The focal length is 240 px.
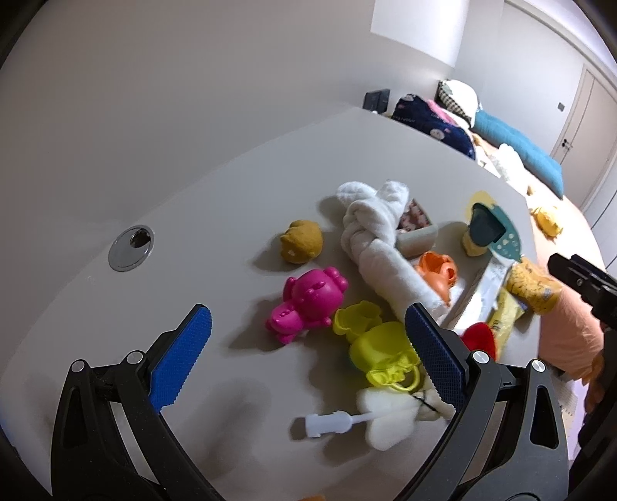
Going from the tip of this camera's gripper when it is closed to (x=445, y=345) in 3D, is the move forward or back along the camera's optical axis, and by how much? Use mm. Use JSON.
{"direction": "back", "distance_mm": 58}

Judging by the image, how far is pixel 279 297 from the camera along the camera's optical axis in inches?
7.79

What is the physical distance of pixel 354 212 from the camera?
213 millimetres

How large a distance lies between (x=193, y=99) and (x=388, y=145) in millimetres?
344

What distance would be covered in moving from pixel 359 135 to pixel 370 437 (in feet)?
1.501

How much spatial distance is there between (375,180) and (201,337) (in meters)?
0.301

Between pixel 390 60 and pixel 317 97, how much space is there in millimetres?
375

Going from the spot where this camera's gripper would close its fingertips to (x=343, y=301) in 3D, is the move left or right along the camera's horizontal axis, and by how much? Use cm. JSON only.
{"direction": "right", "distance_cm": 2.9}

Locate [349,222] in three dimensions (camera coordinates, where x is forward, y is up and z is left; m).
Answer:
(0.223, 0.022, -0.037)

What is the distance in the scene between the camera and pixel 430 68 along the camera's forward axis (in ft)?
3.019

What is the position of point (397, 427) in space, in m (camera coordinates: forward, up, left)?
(0.114, -0.119, -0.057)

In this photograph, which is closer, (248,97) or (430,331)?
(430,331)

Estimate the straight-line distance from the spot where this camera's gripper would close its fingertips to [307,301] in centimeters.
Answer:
2.8

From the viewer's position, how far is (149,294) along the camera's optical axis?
0.182 metres

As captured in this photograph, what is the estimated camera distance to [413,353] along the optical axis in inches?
5.80

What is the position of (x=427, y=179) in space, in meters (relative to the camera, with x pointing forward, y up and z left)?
(0.344, 0.108, -0.192)

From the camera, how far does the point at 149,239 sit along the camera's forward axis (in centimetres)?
22.0

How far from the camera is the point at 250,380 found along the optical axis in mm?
151

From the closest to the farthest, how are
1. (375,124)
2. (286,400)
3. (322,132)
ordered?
(286,400)
(322,132)
(375,124)

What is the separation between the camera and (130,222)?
0.229 metres

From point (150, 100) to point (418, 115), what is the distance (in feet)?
2.351

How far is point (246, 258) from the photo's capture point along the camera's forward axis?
0.721ft

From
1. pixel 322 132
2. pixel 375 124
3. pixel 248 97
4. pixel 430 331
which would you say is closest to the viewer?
pixel 430 331

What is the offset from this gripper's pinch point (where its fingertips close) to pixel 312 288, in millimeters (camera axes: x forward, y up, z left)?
(29, 6, -2)

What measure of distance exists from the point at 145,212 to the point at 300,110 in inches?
12.24

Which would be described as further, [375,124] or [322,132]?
[375,124]
